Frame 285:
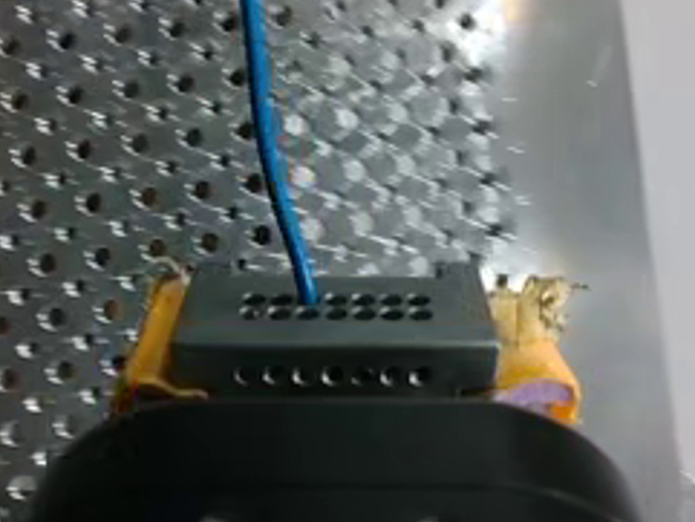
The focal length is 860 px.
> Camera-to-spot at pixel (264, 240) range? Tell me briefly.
33.0 cm, roughly.
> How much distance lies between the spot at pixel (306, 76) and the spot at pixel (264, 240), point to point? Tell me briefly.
Somewhere around 6.5 cm.
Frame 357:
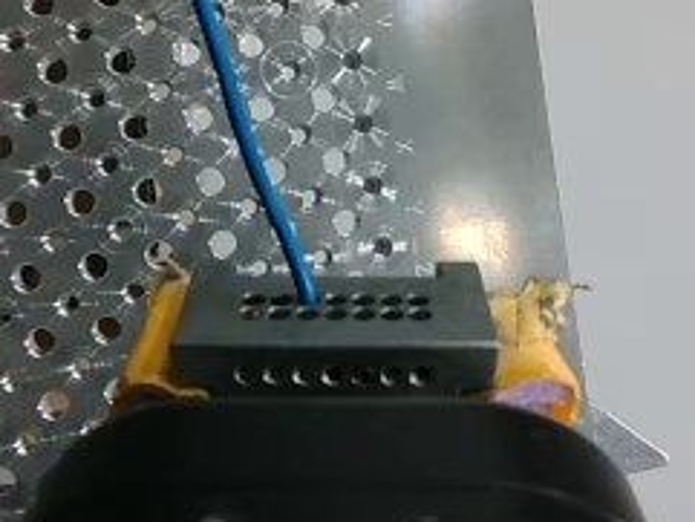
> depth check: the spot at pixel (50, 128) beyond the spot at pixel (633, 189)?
no
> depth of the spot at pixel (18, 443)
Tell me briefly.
Looks like 26.7 cm.
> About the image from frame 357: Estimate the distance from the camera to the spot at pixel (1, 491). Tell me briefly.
Somewhere near 26.7 cm.
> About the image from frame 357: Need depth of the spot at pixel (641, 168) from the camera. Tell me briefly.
It's 31.2 cm away.
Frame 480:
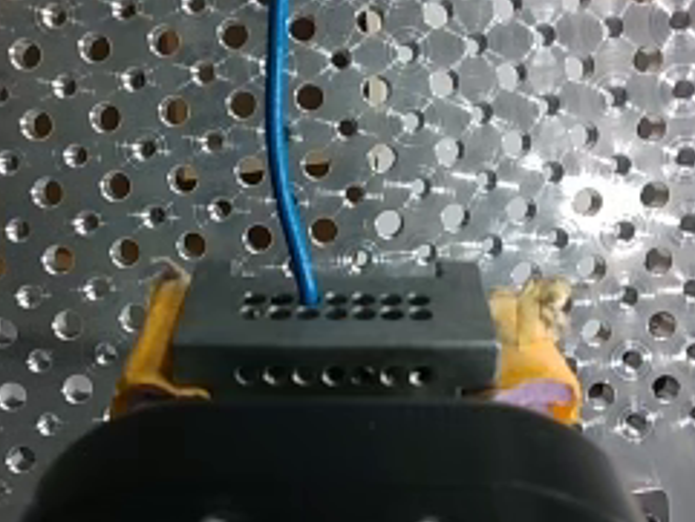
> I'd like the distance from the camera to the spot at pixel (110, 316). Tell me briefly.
Estimated at 26.2 cm.
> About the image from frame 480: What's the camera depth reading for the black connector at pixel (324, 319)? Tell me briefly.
I'd estimate 11.3 cm.
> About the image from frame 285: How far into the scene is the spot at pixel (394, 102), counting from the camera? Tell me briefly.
Estimated at 33.3 cm.
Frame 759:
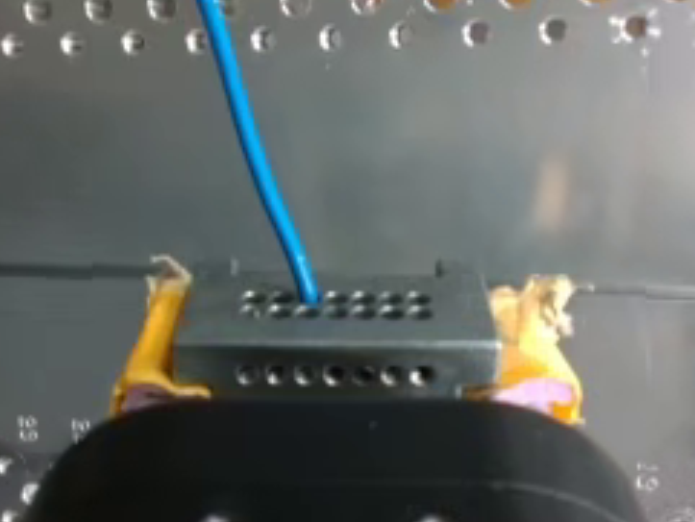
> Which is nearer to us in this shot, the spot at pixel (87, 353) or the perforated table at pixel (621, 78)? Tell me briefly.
I'd say the perforated table at pixel (621, 78).
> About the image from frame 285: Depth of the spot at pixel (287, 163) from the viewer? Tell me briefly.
Somewhere near 32.8 cm.
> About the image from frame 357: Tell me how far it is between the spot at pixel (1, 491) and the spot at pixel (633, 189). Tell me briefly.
Just about 23.5 cm.
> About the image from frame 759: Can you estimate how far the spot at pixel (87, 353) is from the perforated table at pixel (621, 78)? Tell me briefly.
Roughly 18.4 cm.
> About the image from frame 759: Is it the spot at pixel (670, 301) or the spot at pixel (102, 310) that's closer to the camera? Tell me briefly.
The spot at pixel (670, 301) is nearer.
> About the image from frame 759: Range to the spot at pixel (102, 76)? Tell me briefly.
The depth is 26.0 cm.
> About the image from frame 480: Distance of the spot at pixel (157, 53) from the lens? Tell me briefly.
Somewhere near 25.3 cm.
